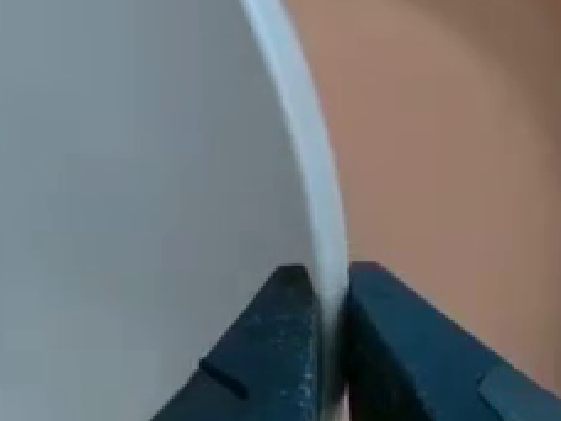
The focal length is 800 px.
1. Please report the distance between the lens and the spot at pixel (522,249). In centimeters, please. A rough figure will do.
22 centimeters
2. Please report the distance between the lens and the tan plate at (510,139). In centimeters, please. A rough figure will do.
23 centimeters
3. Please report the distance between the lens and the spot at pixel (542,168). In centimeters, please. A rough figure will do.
22 centimeters
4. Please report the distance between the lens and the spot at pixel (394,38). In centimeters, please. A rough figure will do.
24 centimeters
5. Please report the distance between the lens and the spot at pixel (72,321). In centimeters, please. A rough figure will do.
15 centimeters
